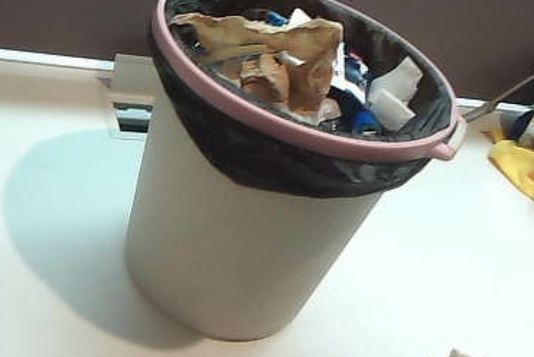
How long is the trash can physically?
A. 68 cm B. 32 cm
Answer: B
Let's figure out how wide the trash can is.
A. 22 cm B. 14 cm C. 34 cm
Answer: A
From this vantage point, how far off is the trash can?
A. 371 cm B. 188 cm C. 95 cm D. 48 cm
Answer: D
